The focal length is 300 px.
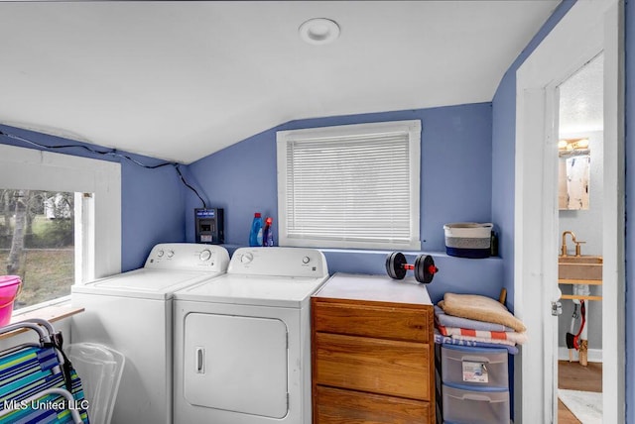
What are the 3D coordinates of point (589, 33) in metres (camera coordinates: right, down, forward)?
(0.96, -0.63, 1.06)

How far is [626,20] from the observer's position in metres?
0.87

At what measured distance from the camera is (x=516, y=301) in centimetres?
171

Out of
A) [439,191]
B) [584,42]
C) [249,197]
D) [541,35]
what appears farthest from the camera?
[249,197]

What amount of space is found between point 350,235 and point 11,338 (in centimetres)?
211

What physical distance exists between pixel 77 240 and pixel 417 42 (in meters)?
2.39

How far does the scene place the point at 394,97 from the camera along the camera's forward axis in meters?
2.11

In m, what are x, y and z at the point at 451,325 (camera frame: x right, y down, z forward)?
(0.76, 0.64, 1.70)

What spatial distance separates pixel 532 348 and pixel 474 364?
1.03 feet

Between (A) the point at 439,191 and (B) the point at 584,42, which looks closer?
(B) the point at 584,42

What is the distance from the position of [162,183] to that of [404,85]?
2061 mm

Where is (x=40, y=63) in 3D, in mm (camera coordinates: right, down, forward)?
(-1154, -617, 1253)

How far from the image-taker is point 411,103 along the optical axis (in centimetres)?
220

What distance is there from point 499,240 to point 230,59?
77.8 inches

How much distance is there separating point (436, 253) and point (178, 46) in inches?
78.7

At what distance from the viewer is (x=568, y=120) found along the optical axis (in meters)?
2.51

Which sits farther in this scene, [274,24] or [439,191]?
[439,191]

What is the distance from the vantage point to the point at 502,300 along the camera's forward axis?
6.23 ft

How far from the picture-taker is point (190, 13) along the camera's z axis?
1178 mm

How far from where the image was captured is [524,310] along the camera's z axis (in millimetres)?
1627

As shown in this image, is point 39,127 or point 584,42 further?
point 39,127

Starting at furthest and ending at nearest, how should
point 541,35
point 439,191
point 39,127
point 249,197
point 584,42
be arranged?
point 249,197, point 439,191, point 39,127, point 541,35, point 584,42

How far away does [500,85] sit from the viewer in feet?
6.31
